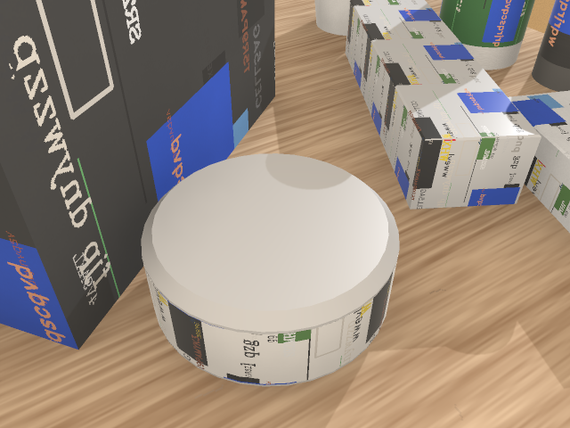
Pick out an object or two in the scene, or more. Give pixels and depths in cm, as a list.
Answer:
- can (270,267): 15.6 cm

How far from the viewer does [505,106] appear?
0.23 m

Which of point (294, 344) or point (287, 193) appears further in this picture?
point (287, 193)

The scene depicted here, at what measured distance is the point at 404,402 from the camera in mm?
161

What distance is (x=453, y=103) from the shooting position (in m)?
0.23

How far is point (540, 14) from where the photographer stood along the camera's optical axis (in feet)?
5.45

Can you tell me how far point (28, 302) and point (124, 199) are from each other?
0.145 ft

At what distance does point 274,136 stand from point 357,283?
14.2cm

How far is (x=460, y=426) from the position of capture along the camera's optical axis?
0.509ft

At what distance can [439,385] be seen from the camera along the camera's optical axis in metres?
0.17

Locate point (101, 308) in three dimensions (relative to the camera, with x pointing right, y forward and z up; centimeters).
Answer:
(-6.4, 18.1, -3.2)

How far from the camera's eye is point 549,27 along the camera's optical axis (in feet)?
1.02

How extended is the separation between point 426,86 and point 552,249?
90 mm

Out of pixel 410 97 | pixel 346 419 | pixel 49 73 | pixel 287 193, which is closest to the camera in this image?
pixel 49 73

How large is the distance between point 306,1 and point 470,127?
0.27m

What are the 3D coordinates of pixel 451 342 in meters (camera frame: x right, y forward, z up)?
(0.056, 0.178, -0.044)

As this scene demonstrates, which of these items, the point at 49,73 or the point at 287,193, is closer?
the point at 49,73

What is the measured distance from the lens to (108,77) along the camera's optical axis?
0.514 feet
